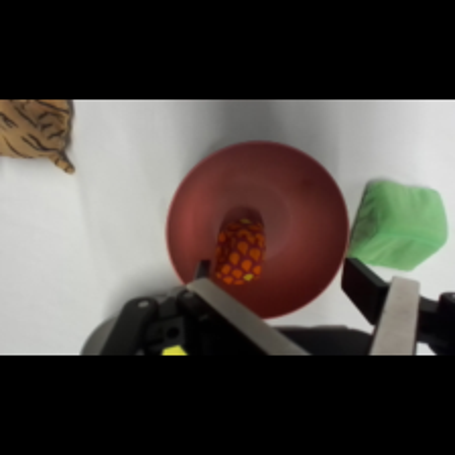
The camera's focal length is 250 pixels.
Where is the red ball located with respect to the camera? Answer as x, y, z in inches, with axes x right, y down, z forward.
(0.6, 0.8, 9.8)

